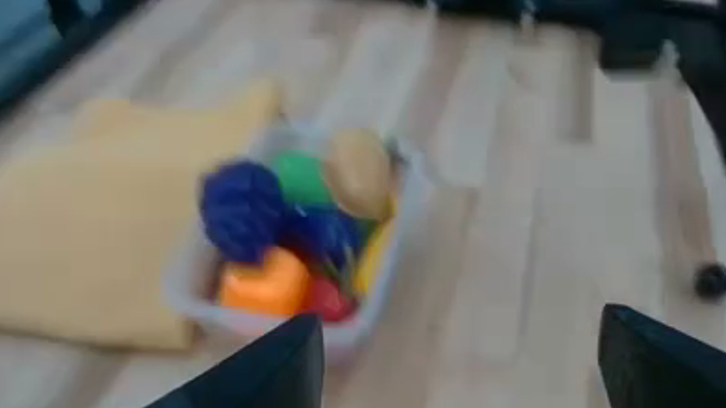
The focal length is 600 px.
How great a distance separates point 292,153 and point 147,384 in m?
0.177

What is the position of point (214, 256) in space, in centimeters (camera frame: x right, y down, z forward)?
(-8.8, 3.2, 36.3)

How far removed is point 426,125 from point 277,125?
5.82 inches

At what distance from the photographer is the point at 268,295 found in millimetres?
332

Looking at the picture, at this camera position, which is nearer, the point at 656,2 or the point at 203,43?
the point at 203,43

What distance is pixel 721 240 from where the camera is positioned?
42.5 centimetres

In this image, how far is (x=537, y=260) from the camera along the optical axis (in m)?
0.413

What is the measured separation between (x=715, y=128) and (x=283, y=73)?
38.4 centimetres

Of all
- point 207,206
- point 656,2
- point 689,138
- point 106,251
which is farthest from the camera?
point 656,2

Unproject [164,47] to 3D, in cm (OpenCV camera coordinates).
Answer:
(-19.8, -15.7, 62.5)

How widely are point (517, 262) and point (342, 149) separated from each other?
14.6cm

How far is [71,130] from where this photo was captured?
495 millimetres

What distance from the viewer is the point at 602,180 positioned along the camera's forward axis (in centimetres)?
47.5

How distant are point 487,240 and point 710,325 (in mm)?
156

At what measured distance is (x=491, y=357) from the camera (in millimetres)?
356

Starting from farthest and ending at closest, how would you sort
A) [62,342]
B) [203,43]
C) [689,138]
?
[203,43], [689,138], [62,342]

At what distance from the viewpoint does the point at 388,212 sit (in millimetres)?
384

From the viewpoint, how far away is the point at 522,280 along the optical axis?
1.308 ft

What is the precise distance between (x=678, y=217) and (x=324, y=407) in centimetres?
30.3

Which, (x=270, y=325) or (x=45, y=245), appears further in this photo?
(x=45, y=245)

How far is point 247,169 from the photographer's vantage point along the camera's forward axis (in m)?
0.349

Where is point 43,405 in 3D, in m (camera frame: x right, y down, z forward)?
(-0.175, 0.111, 0.335)

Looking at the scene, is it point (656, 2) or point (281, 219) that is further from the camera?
point (656, 2)
